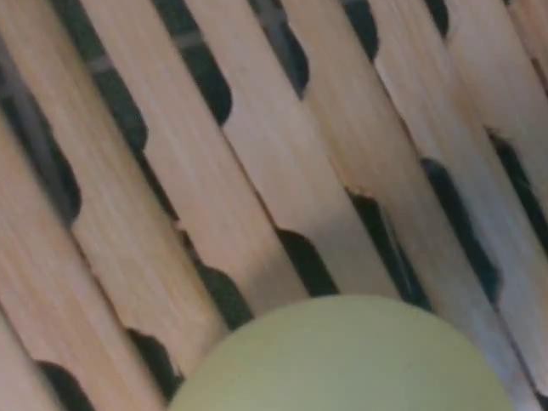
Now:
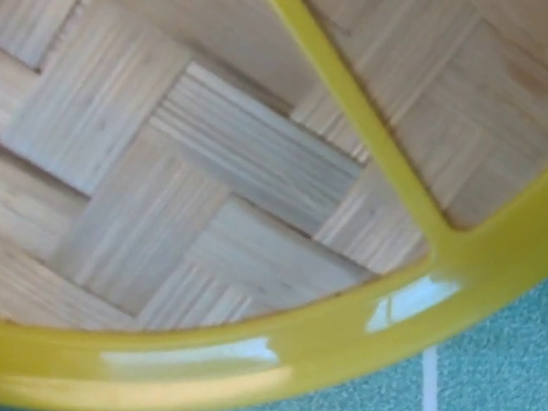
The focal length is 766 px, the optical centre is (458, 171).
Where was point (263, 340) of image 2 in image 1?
out of view
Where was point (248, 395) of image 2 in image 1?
out of view
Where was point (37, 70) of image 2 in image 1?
out of view
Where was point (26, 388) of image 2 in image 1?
out of view
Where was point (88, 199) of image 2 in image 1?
out of view
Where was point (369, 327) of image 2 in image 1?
out of view
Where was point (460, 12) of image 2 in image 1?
out of view
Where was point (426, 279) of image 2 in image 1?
out of view
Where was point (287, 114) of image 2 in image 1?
out of view
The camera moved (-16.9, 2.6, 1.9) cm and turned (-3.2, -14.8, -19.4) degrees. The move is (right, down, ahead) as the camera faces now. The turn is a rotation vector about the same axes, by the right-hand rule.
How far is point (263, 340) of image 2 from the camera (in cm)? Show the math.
In image 1: out of view, so can't triangulate
Depth: about 11.9 cm
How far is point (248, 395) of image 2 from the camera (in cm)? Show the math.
In image 1: out of view, so can't triangulate
Depth: about 12.1 cm
